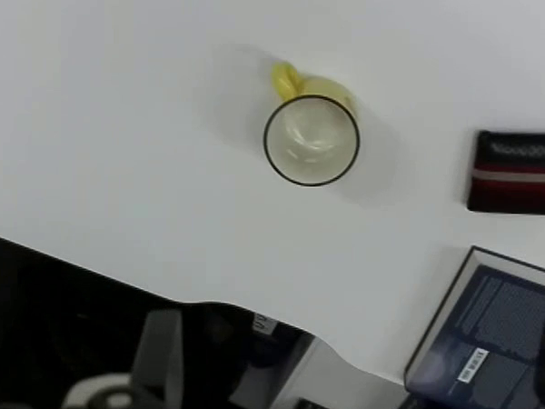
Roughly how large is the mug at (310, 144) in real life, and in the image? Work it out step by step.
True span ≈ 11.4 cm
Endpoints: (305, 185), (320, 77)
Span in pixels = √((320 - 305)² + (185 - 77)²) = 109 px
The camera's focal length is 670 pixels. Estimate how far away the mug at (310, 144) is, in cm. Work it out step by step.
Distance from the camera = focal length · true span / span in pixels = 670 · 11.4 / 109 = 70.1 cm
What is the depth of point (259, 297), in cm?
87.7
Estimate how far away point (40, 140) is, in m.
0.821
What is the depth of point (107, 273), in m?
0.904
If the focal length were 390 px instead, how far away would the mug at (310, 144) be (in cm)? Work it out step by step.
Distance from the camera = focal length · true span / span in pixels = 390 · 11.4 / 109 = 40.8 cm
